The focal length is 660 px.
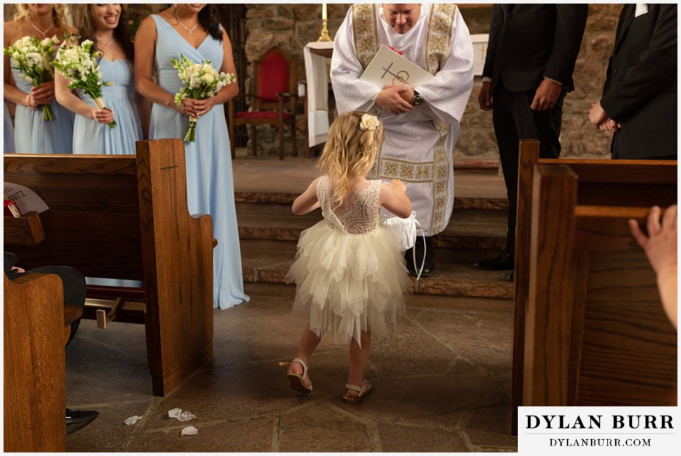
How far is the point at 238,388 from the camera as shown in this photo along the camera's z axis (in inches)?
108

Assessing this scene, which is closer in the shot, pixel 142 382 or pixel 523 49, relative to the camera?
pixel 142 382

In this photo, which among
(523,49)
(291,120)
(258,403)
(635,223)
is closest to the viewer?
(635,223)

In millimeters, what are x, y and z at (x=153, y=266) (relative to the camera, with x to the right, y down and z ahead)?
(-720, 148, 2561)

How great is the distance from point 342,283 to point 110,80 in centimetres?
206

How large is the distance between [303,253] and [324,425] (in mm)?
648

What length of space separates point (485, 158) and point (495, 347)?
190 inches

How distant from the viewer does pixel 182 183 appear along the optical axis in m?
2.78

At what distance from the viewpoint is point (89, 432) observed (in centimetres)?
235

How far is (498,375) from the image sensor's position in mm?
2869

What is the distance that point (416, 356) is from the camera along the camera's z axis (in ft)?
10.1

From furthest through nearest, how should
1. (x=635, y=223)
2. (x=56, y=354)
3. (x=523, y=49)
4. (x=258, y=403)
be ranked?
(x=523, y=49), (x=258, y=403), (x=56, y=354), (x=635, y=223)

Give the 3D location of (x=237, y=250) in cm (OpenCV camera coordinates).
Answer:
(-60, 13, 387)

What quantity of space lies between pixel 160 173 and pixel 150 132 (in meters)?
1.30

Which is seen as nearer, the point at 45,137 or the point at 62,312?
the point at 62,312

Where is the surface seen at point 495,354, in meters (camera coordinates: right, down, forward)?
(0.73, 0.59, 3.11)

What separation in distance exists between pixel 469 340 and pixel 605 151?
4.76 metres

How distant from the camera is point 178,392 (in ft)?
8.89

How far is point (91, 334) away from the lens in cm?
346

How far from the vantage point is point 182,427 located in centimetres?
239

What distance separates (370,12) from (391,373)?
1932mm

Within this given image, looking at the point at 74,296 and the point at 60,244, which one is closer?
the point at 74,296

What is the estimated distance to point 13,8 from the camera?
7848 millimetres
